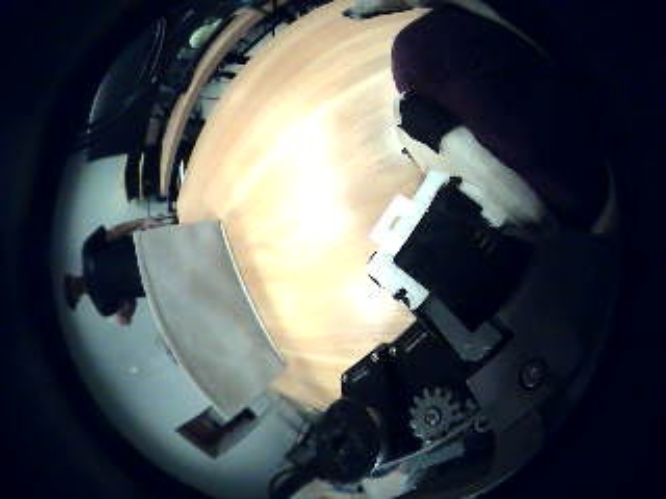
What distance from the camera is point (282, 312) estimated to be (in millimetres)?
217

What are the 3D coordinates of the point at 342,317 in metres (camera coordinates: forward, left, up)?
(0.164, -0.012, -0.079)

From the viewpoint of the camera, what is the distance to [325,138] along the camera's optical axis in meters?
0.129

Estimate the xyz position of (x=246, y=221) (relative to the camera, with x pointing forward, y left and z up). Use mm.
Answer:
(211, 124, 35)

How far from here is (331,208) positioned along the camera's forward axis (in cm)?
14.2

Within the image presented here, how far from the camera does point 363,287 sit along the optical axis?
0.144m

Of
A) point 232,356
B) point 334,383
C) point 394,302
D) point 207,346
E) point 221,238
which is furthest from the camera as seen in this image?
point 221,238

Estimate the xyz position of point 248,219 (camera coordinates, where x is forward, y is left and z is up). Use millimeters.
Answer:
(208, 119, 38)

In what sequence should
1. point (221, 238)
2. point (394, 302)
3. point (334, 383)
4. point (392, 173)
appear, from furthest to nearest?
point (221, 238), point (334, 383), point (394, 302), point (392, 173)

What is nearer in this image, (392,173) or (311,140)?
(392,173)

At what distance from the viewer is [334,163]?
0.430 feet

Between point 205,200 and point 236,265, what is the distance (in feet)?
0.601

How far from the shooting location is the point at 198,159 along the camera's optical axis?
284 mm

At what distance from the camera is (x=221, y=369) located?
164mm

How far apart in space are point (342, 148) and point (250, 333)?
296 millimetres

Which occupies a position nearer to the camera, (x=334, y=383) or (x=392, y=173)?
(x=392, y=173)

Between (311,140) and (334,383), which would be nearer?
(311,140)

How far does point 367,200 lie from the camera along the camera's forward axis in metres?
0.125

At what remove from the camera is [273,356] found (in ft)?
0.795

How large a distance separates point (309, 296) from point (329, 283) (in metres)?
0.037

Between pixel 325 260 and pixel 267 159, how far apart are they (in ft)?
0.462

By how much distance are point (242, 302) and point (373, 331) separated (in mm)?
215

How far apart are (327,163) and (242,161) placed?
14.7cm
